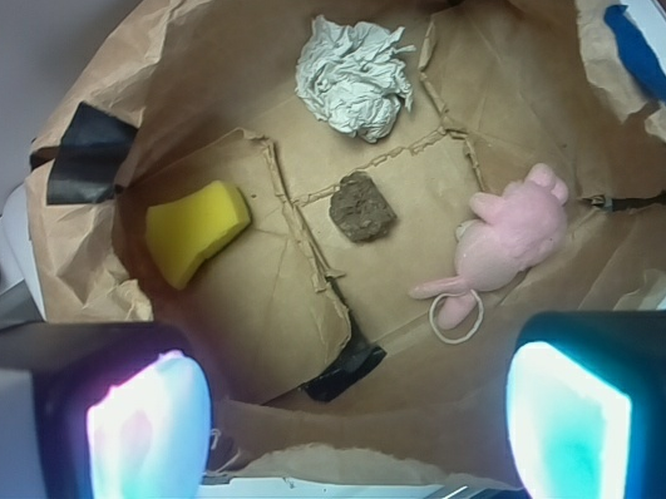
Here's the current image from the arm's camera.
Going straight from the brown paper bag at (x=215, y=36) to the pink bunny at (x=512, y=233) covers 18.2 centimeters.
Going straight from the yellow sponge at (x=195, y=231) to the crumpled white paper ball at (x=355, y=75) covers 11.7 centimeters.
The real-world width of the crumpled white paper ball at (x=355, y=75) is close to 6.8 centimeters.
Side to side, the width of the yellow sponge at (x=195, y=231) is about 3.7 centimeters.
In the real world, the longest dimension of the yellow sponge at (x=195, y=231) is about 6.0 centimeters.
